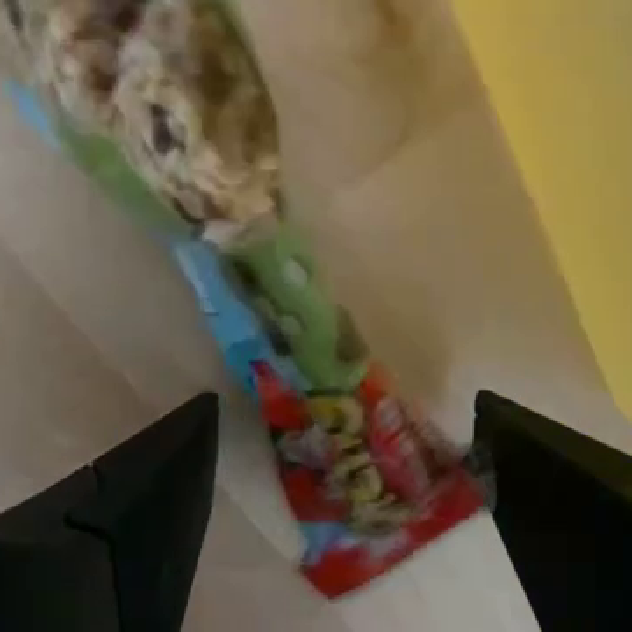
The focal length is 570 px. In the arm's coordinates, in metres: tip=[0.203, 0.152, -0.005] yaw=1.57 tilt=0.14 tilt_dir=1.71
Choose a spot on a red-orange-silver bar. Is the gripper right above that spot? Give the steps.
Red-orange-silver bar: pixel (329, 446)
Going straight down, the gripper lands at: (344, 414)
Gap right in the image ≈ -0.004 m
Gap up in the image ≈ -0.004 m
Image right, in the arm's axes = (cos(yaw), sin(yaw)) = (cos(1.57), sin(1.57)) = (0.001, 1.000)
Image up, in the arm's axes = (-sin(yaw), cos(yaw)) = (-1.000, 0.001)
Move = gap right × image right + gap up × image up = -0.004 × (0.001, 1.000) + (-0.004) × (-1.000, 0.001) = (0.004, -0.004) m
New position = tip + move = (0.203, 0.152) + (0.004, -0.004) = (0.207, 0.148) m
Length of the move = √(0.004² + (-0.004)²) = 0.006 m
Lined up (within 0.02 m)? 0.006 < 0.02, so yes
